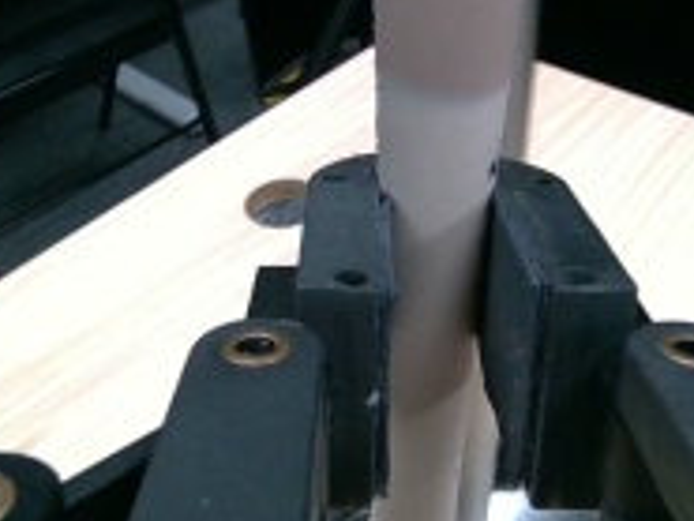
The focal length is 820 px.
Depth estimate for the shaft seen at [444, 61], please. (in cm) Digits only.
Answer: 8.5
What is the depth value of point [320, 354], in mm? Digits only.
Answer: 74
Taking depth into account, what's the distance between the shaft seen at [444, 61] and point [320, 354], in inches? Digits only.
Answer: 1.3
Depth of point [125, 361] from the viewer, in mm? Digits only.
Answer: 439
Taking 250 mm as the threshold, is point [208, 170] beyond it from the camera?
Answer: Yes.
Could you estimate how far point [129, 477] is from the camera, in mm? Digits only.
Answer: 71
